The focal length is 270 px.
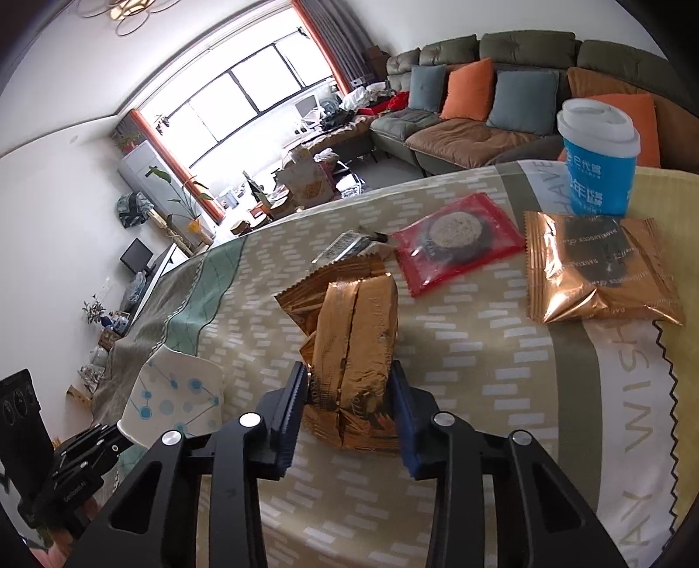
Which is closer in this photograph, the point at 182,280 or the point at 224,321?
the point at 224,321

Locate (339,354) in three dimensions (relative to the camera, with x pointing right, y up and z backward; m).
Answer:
(-0.002, -0.023, -0.115)

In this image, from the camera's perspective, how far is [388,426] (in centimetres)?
10.2

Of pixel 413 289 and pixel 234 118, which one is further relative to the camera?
pixel 234 118

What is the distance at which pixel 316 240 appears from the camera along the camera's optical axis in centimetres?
23.6

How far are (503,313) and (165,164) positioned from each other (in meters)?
3.862

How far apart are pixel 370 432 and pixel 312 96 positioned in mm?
4350

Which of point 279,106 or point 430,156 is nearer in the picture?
point 430,156

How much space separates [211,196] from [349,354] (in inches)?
150.65

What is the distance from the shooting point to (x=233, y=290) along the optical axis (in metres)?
0.260

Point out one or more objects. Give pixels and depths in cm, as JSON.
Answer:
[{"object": "gold wrapper", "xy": [354, 341], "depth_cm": 11.7}]

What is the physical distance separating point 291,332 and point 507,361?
13.7cm

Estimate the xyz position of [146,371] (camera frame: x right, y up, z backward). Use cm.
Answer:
(-13.7, -4.8, -14.3)

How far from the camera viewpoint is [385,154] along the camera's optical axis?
2.017m

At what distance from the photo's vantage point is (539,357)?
0.094 m

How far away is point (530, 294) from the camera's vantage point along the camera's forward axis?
11.5 centimetres

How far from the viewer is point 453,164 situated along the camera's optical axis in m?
0.984

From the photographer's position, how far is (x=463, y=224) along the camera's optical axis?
163mm
